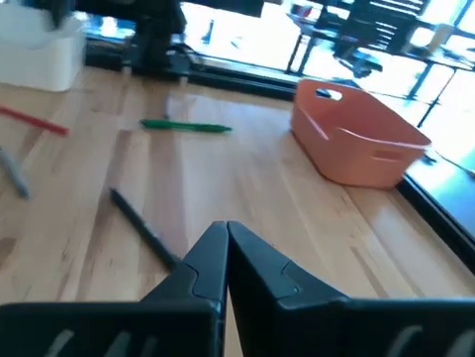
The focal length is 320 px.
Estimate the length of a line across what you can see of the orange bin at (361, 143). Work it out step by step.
True span ≈ 20.2 cm
Edges: (295, 96), (402, 175)
Span in the image = √((402 - 295)² + (175 - 96)²) = 133 px
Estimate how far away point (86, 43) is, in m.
0.620
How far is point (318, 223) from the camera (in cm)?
36.3
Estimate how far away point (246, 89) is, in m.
0.651
